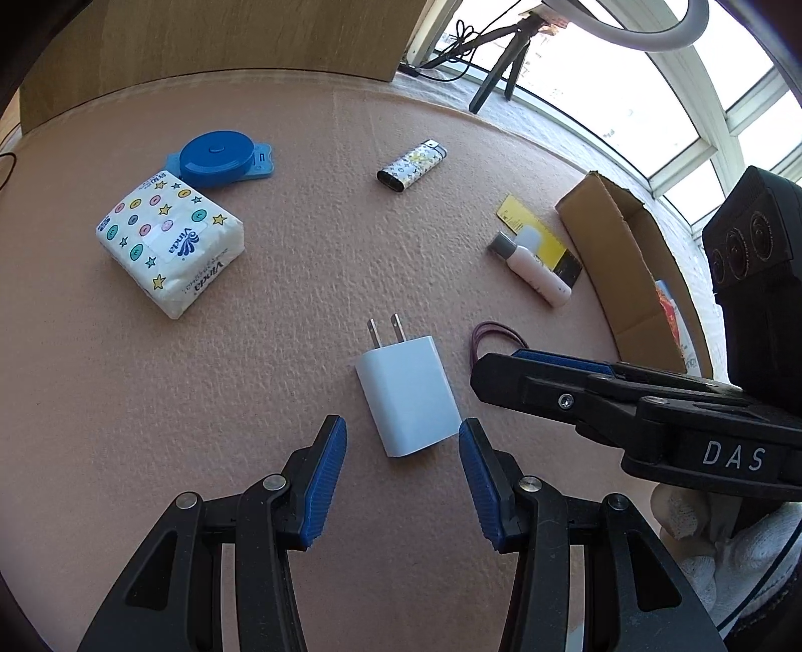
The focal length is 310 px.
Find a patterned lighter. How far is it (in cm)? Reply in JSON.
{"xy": [402, 173], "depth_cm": 19.4}
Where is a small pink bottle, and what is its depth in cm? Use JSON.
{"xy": [522, 261], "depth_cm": 20.1}
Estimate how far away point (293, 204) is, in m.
0.17
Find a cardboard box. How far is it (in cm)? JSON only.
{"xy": [616, 236], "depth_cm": 21.7}
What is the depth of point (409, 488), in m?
0.14
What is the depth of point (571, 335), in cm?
21.7
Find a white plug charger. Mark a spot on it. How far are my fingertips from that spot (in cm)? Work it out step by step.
Where the fingertips would meet: at (402, 422), depth ~ 13.1 cm
White plug charger: at (405, 383), depth ~ 13.1 cm
Forward = object depth - fingertip depth = 13.1 - 13.1 = 0.0 cm
Right of the fingertips ~ 0.1 cm
Down from the fingertips ~ -1.7 cm
Distance = sqrt(forward**2 + right**2 + down**2) = sqrt(0.0**2 + 0.1**2 + (-1.7)**2) = 1.7 cm
